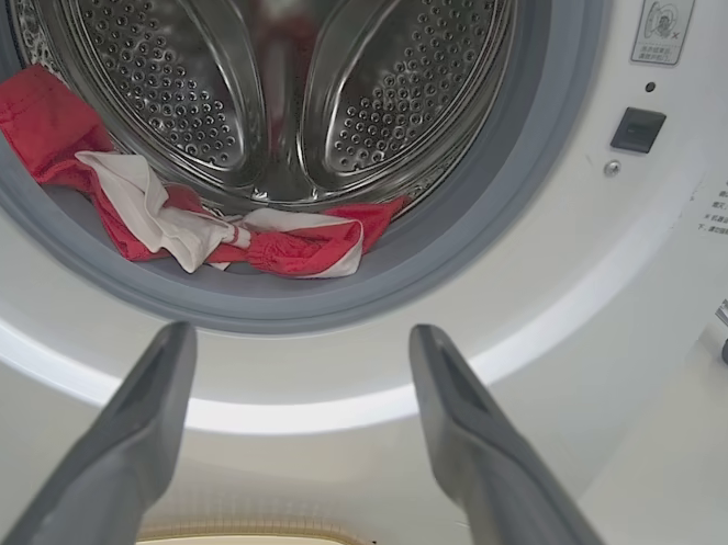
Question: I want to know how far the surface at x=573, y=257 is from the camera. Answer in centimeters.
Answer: 32.9

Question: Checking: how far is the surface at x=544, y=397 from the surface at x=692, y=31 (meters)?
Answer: 0.237

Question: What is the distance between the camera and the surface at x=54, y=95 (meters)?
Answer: 0.308

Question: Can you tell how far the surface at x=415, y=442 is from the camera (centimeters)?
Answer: 41.9

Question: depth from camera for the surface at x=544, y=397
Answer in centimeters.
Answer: 38.7

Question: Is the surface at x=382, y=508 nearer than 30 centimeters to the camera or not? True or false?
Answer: false

